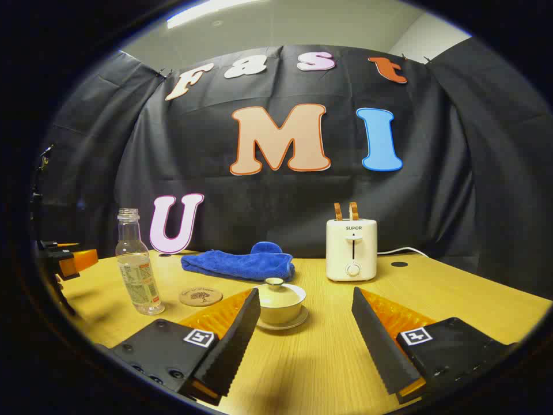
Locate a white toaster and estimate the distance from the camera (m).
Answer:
(351, 249), 0.407 m

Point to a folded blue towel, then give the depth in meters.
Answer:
(239, 263), 0.520 meters

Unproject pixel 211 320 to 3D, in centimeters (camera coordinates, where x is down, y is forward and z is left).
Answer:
(7.7, 8.9, 4.4)

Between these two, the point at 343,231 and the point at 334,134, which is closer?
the point at 343,231

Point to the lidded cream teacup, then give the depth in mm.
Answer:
(280, 302), 226 mm

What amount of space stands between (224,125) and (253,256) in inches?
25.51

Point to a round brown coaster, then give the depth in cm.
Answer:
(201, 295), 34.0 cm

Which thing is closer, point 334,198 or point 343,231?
point 343,231

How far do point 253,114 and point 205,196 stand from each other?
450 millimetres

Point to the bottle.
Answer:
[137, 271]

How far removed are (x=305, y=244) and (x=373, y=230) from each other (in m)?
0.352

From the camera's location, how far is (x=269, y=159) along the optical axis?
0.696 meters

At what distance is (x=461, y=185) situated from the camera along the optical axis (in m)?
0.501

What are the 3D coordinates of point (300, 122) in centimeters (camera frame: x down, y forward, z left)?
(-38.8, 66.9, -8.6)

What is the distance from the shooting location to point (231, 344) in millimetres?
68

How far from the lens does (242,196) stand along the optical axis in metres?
0.753

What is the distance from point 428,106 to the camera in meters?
0.544

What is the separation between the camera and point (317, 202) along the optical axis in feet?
2.296

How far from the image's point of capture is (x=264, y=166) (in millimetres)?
710

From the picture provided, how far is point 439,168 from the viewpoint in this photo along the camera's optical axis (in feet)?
1.815

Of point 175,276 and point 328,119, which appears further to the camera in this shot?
point 328,119

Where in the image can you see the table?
[456, 300]

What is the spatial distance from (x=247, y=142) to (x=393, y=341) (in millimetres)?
765
